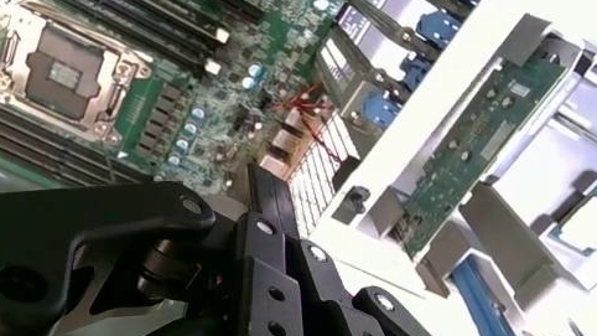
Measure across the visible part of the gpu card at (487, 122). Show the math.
Physical size: about 14.3 cm
Endpoints: (400, 231), (541, 56)
Size in the image = sqrt((541 - 400)^2 + (231 - 56)^2) = 225 px
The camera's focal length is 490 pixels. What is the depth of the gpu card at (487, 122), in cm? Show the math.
Depth = focal length * physical size / size in the image = 490 * 14.3 / 225 = 31.1 cm
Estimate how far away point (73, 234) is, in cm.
8.3
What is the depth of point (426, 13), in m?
0.21
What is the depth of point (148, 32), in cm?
31.6
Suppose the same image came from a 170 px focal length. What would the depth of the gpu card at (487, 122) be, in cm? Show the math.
Depth = focal length * physical size / size in the image = 170 * 14.3 / 225 = 10.8 cm
